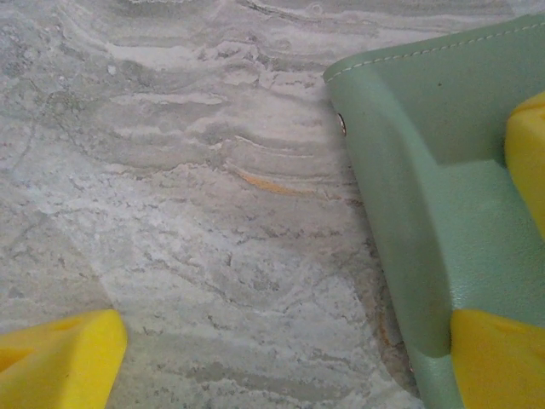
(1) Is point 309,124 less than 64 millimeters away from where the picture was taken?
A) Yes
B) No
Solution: B
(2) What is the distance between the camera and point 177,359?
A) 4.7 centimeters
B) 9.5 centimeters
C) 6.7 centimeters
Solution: B
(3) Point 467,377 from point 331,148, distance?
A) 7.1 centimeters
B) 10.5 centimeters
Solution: A
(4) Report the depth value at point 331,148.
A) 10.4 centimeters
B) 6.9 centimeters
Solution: A
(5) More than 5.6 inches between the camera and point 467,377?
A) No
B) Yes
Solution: A
